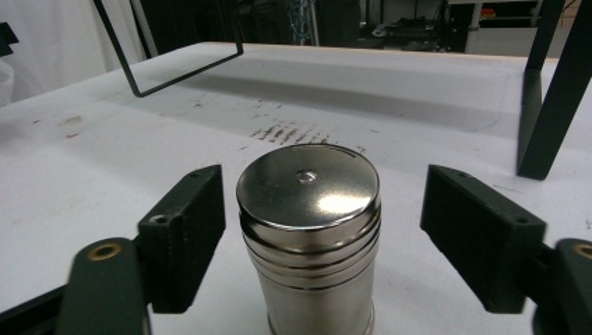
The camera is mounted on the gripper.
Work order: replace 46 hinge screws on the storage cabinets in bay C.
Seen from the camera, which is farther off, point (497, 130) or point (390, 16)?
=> Point (390, 16) is further.
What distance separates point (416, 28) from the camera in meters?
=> 2.67m or so.
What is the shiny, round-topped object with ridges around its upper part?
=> It is a metal container, like a canister or shaker, with a lid.
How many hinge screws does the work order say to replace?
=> 46 hinge screws
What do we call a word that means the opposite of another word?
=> A word that means the opposite of another is called an antonym.
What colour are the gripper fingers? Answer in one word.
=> Black
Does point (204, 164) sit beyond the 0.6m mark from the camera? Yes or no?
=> no
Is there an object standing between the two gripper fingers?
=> Yes, an object is standing between the two gripper fingers.
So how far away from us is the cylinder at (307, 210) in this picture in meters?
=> 0.07m, roughly.
